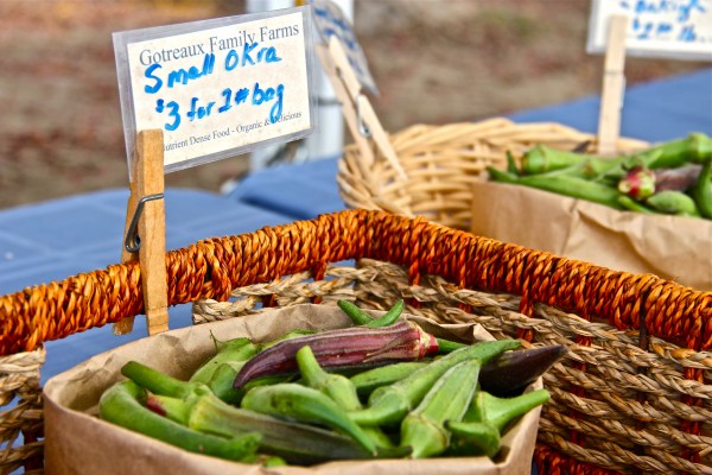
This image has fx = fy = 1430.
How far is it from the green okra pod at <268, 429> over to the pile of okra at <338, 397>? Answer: 2.9 centimeters
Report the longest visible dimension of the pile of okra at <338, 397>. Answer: 16.6 centimeters
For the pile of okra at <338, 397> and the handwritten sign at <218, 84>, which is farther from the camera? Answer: the handwritten sign
